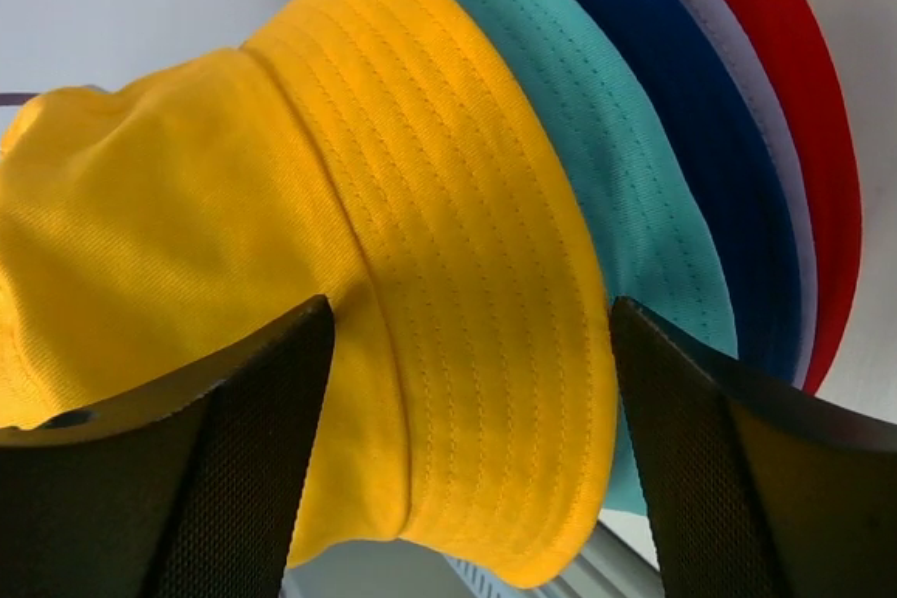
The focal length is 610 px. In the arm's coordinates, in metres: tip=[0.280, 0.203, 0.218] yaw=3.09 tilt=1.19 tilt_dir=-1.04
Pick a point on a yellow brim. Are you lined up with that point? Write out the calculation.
Yellow brim: pixel (488, 309)
Where the gripper would land if lowered straight down: (461, 298)
Gap right in the picture ≈ 0.011 m
Gap up in the picture ≈ -0.001 m
Picture right, in the arm's axes = (cos(yaw), sin(yaw)) = (cos(3.09), sin(3.09)) = (-0.999, 0.052)
Picture up, in the arm's axes = (-sin(yaw), cos(yaw)) = (-0.052, -0.999)
Move = gap right * picture right + gap up * picture up = 0.011 * (-0.999, 0.052) + (-0.001) * (-0.052, -0.999) = (-0.011, 0.002) m
Goal = tip + move = (0.280, 0.203) + (-0.011, 0.002) = (0.269, 0.205) m
Distance to move = sqrt((-0.011)^2 + 0.002^2) = 0.011 m
Lined up (within 0.02 m)? 0.011 < 0.02, so yes
